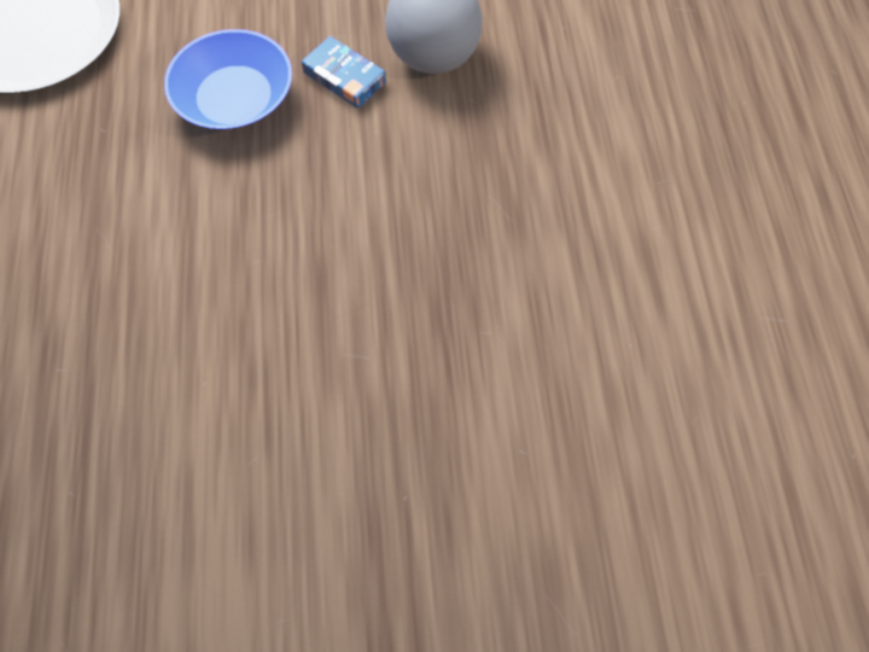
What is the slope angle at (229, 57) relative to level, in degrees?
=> 46
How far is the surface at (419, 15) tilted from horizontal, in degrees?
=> 38
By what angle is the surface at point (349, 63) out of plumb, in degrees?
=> 90
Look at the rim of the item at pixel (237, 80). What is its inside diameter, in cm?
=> 8.2
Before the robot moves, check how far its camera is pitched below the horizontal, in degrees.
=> 64
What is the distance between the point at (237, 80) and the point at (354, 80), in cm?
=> 8.5
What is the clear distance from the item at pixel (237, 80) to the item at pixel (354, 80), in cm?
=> 1.3
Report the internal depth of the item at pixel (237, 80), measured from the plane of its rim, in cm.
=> 1.8
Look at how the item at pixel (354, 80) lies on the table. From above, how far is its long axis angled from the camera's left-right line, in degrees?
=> 39
